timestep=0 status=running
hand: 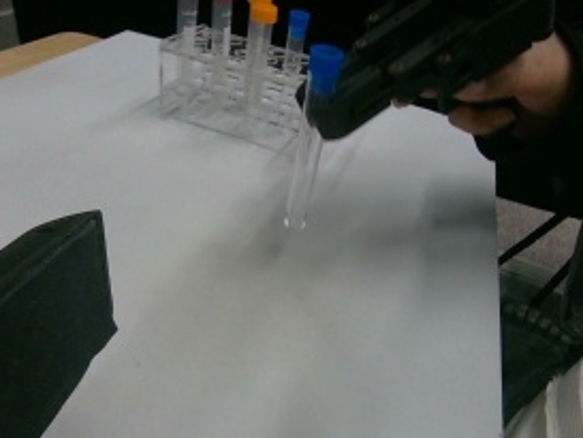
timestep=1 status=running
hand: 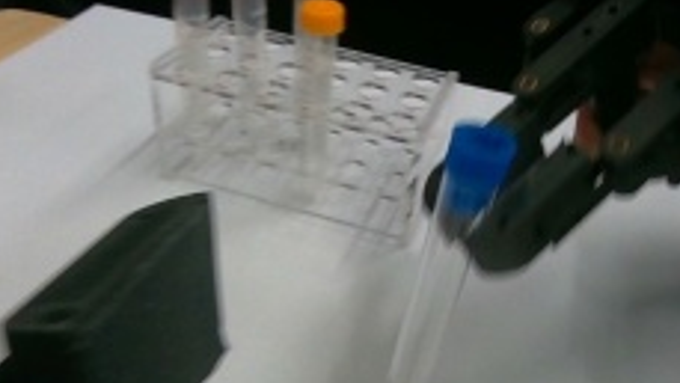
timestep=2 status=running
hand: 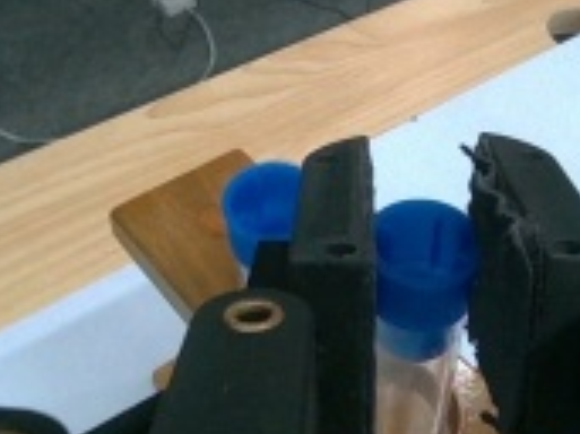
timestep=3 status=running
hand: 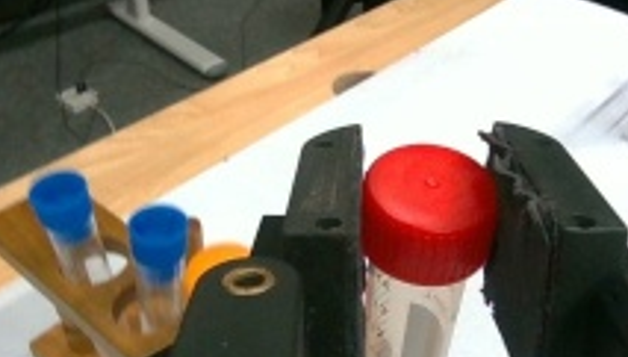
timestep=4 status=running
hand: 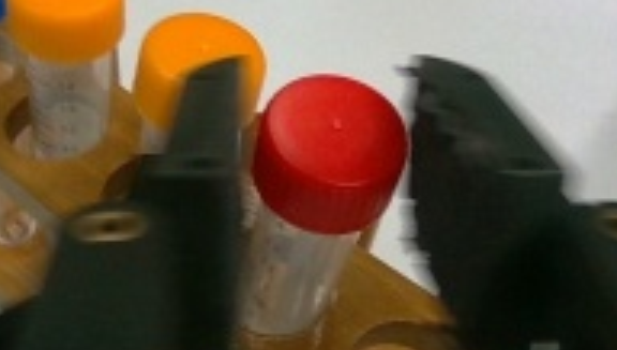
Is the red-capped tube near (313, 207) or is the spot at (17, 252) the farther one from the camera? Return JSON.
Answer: {"estimate": "spot at (17, 252)"}
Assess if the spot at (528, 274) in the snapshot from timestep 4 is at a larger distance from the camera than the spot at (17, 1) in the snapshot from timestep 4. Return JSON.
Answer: {"estimate": false}
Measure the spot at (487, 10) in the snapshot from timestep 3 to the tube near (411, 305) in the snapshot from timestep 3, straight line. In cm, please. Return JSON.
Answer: {"estimate_cm": 53.4}
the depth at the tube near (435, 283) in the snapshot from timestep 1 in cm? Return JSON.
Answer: {"estimate_cm": 18.1}
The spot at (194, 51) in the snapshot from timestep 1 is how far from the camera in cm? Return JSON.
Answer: {"estimate_cm": 35.6}
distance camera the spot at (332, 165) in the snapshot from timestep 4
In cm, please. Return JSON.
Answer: {"estimate_cm": 9.0}
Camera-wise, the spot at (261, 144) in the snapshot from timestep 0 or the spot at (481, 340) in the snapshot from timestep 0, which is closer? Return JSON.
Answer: {"estimate": "spot at (481, 340) in the snapshot from timestep 0"}
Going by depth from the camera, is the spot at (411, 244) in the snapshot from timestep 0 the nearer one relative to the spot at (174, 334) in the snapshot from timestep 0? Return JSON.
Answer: {"estimate": false}
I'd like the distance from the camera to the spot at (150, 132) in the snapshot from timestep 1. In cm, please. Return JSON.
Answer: {"estimate_cm": 43.9}
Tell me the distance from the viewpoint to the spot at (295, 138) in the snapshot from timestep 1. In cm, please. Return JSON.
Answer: {"estimate_cm": 36.0}
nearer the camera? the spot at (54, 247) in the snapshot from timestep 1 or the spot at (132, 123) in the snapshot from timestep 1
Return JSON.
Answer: {"estimate": "spot at (54, 247) in the snapshot from timestep 1"}
